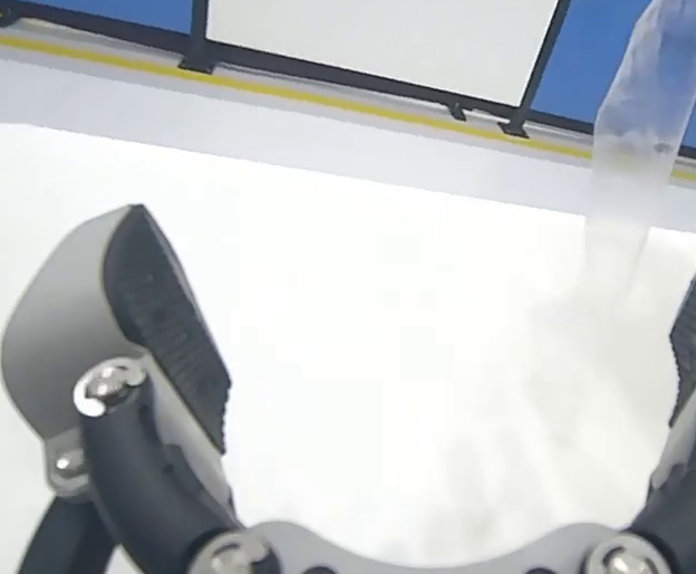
Prompt: Depth check: is the spot at [61, 89] in front of the spot at [644, 313] from the camera's point of view?
Response: Nope.

Prompt: Could you estimate how far the spot at [574, 30] is from the camera in centimeters? Round it.
Response: Approximately 217 cm.

Prompt: Camera distance of the spot at [571, 374] in centimeters? Round it.
Response: Approximately 33 cm.

Prompt: the spot at [330, 101] or the spot at [557, 391] nearer to camera
Response: The spot at [557, 391].

